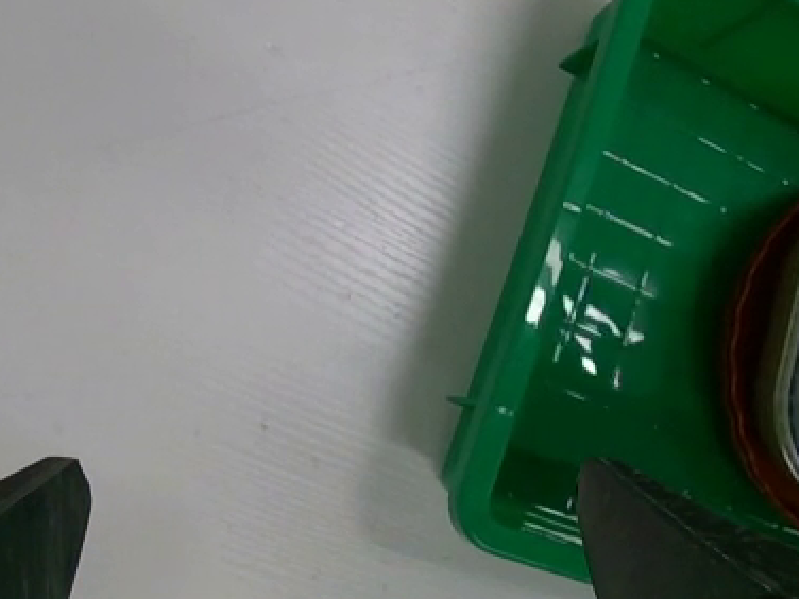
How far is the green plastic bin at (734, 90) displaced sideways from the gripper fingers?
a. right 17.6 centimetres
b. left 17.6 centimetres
a. right 17.6 centimetres
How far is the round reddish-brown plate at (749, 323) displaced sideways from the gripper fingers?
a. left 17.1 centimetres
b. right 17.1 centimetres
b. right 17.1 centimetres
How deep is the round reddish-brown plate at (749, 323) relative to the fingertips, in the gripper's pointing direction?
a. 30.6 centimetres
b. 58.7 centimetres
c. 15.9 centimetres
c. 15.9 centimetres
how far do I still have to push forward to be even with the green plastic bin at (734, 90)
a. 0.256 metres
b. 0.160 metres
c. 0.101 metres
a. 0.256 metres
